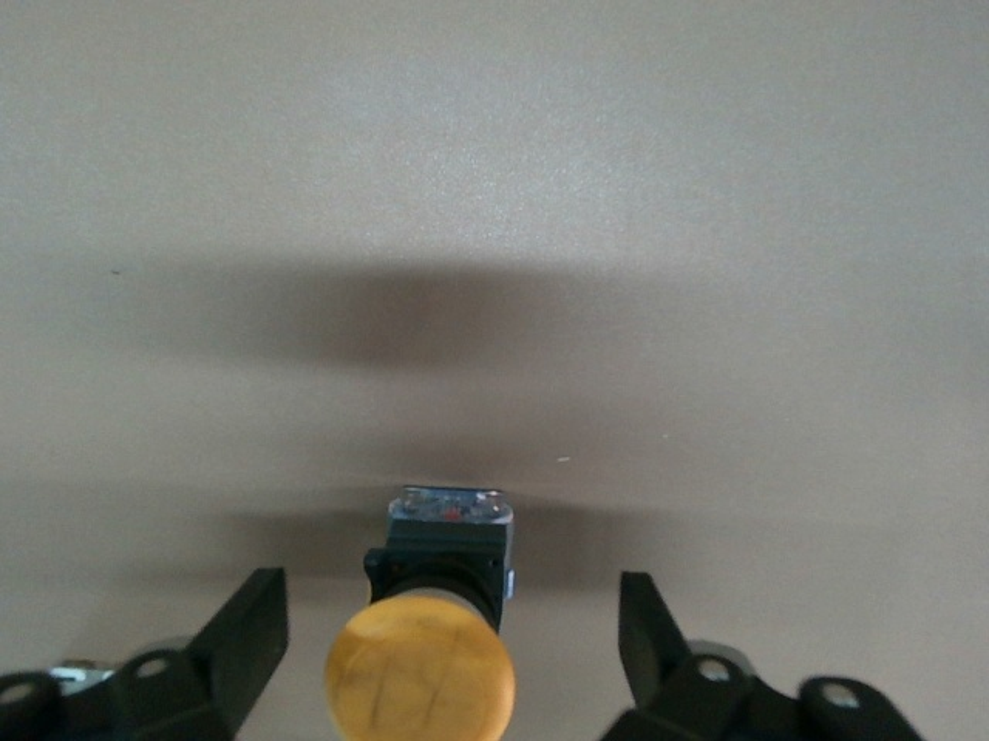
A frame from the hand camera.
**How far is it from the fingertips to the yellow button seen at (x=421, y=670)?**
4.7 centimetres in a straight line.

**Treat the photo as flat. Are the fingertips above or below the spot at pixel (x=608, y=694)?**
In the photo, the fingertips are above the spot at pixel (x=608, y=694).

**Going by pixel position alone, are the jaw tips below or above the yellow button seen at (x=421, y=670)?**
The jaw tips appear above the yellow button seen at (x=421, y=670) in the frame.

